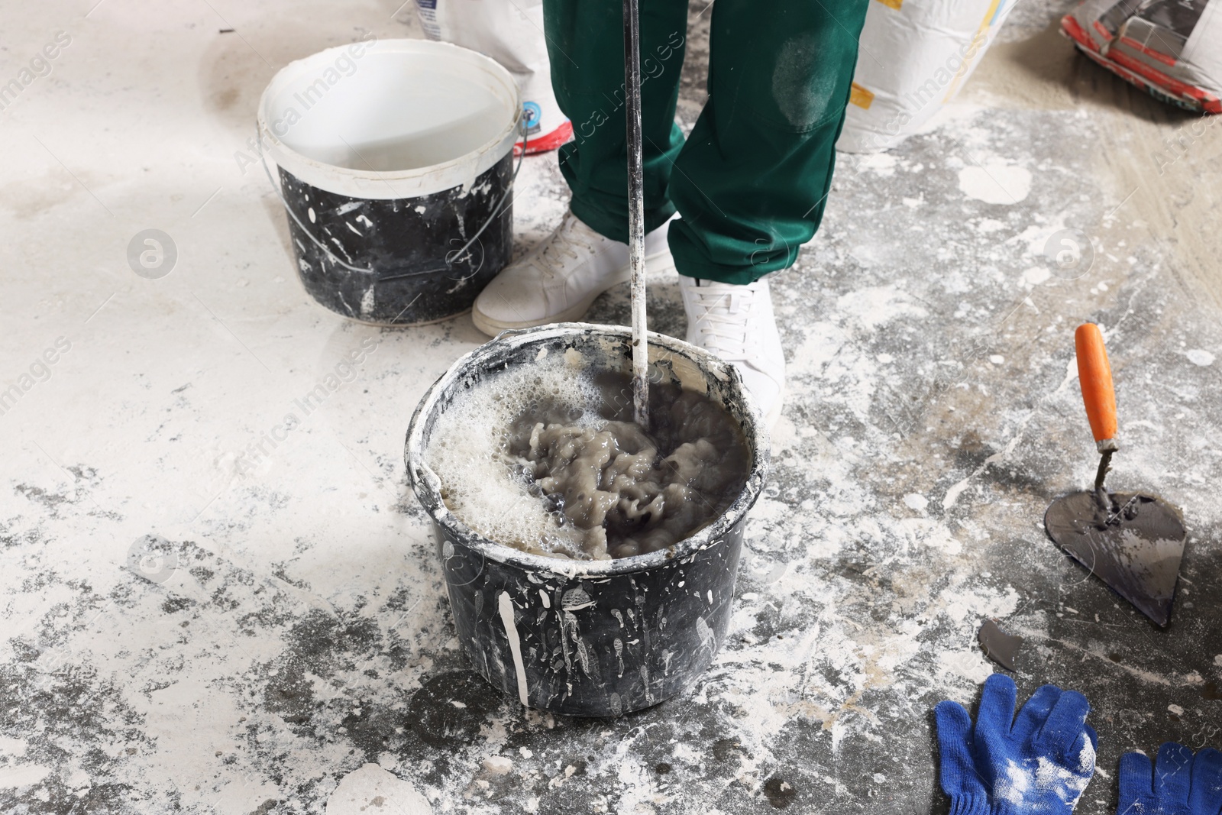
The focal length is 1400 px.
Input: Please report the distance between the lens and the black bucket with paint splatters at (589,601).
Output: Roughly 1.15 m.
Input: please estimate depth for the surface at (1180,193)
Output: Roughly 1.85 m.
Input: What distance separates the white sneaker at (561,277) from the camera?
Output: Roughly 1.63 m.
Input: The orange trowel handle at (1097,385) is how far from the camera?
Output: Roughly 1.42 m.
